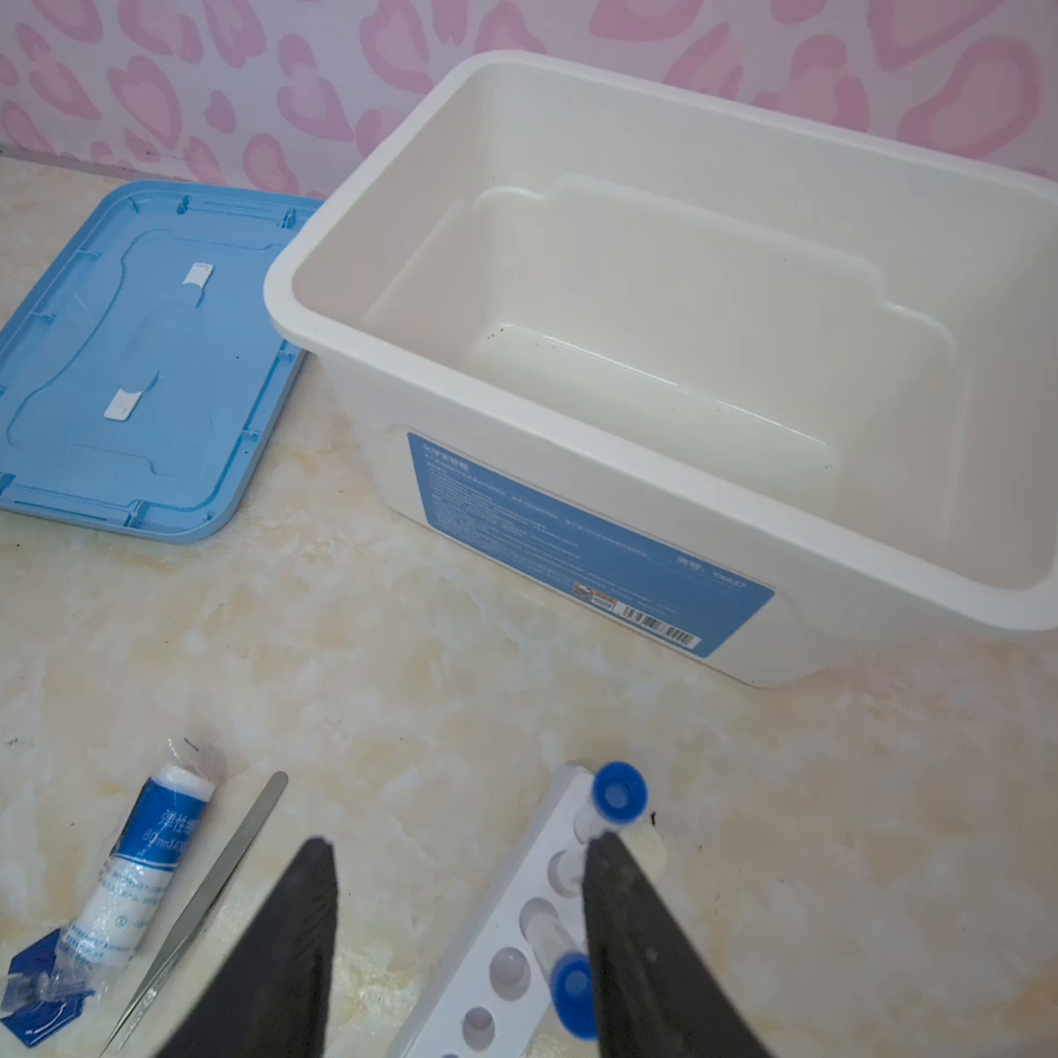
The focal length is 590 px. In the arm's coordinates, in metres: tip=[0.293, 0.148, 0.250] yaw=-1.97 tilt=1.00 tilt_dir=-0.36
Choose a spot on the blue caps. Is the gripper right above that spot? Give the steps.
Blue caps: pixel (619, 791)
Going straight down, the gripper lands at: (471, 890)
Error right in the picture ≈ 0.046 m
Error up in the picture ≈ 0.020 m
Picture right, in the arm's axes = (cos(yaw), sin(yaw)) = (cos(-1.97), sin(-1.97)) = (-0.389, -0.921)
Picture up, in the arm's axes = (-sin(yaw), cos(yaw)) = (0.921, -0.389)
Move = error right * picture right + error up * picture up = 0.046 * (-0.389, -0.921) + 0.020 * (0.921, -0.389) = (0.001, -0.050) m
Goal = tip + move = (0.293, 0.148) + (0.001, -0.050) = (0.294, 0.098) m
Length of the move = sqrt(0.001^2 + (-0.050)^2) = 0.050 m
Lined up (within 0.02 m)? 0.050 >= 0.02, so no
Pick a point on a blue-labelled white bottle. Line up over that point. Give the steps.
Blue-labelled white bottle: pixel (143, 861)
Going straight down, the gripper lands at: (471, 890)
Error right in the picture ≈ -0.158 m
Error up in the picture ≈ 0.011 m
Picture right, in the arm's axes = (cos(yaw), sin(yaw)) = (cos(-1.97), sin(-1.97)) = (-0.389, -0.921)
Picture up, in the arm's axes = (-sin(yaw), cos(yaw)) = (0.921, -0.389)
Move = error right * picture right + error up * picture up = -0.158 * (-0.389, -0.921) + 0.011 * (0.921, -0.389) = (0.072, 0.141) m
Goal = tip + move = (0.293, 0.148) + (0.072, 0.141) = (0.365, 0.289) m
Length of the move = sqrt(0.072^2 + 0.141^2) = 0.158 m
Lined up already (within 0.02 m)? 0.158 >= 0.02, so no
